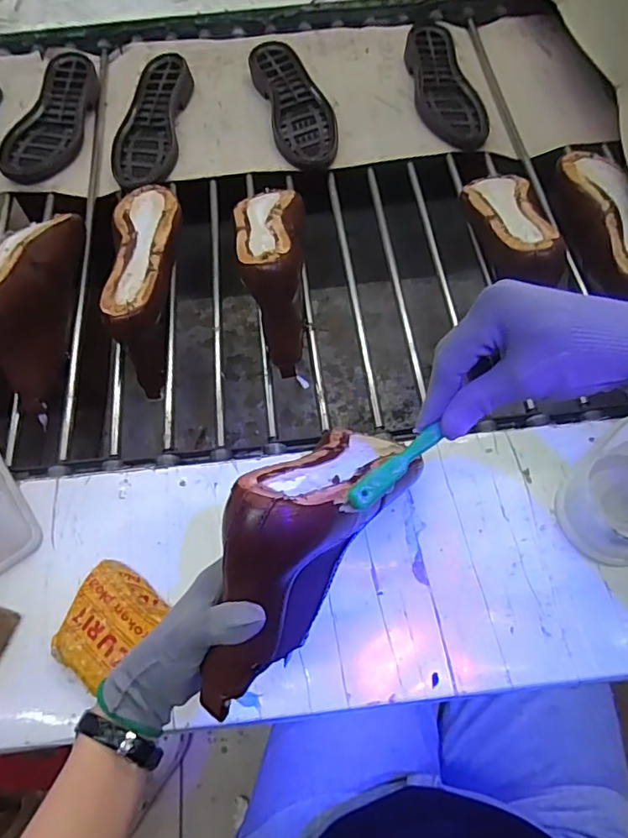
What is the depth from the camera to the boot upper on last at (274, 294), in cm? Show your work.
Opposite edges: (284, 190), (283, 378)
True size across the line of sight ≈ 22.2 cm
Apparent size = √((284 - 283)² + (378 - 190)²) = 188 px
Focal length ≈ 550 px
Depth = focal length · true size / apparent size = 550 · 22.2 / 188 = 64.9 cm
